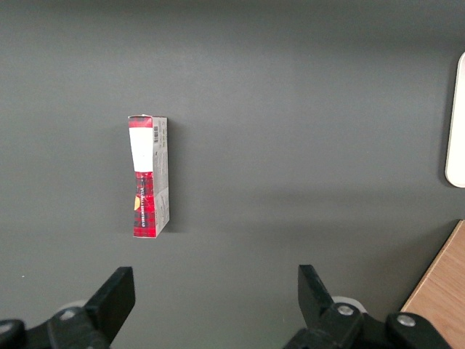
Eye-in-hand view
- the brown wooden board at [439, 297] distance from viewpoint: 0.523 meters
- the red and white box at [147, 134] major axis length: 0.203 meters
